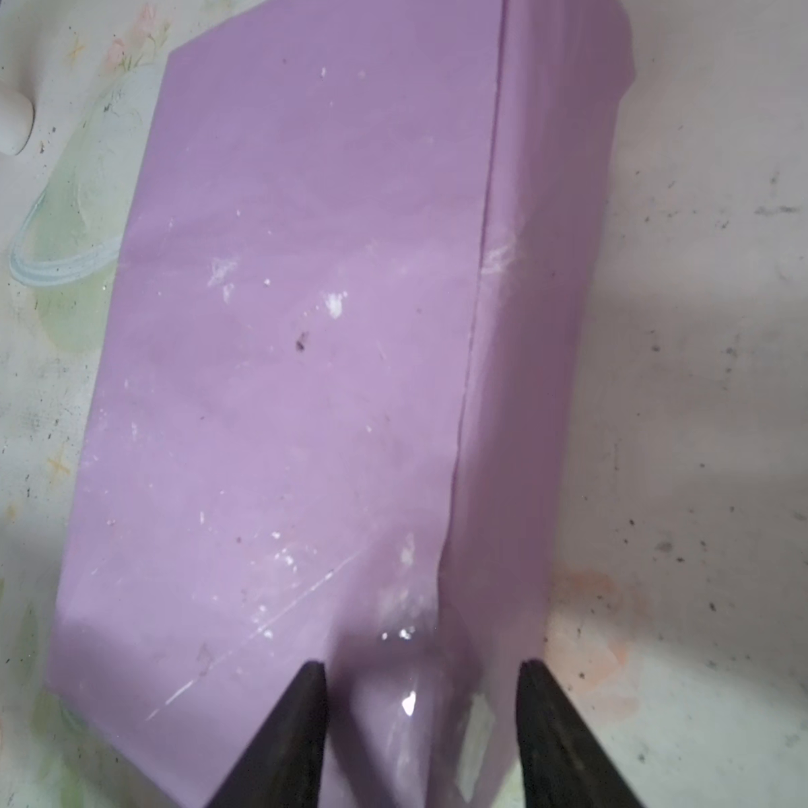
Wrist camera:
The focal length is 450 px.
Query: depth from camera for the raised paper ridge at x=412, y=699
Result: Roughly 83 millimeters.
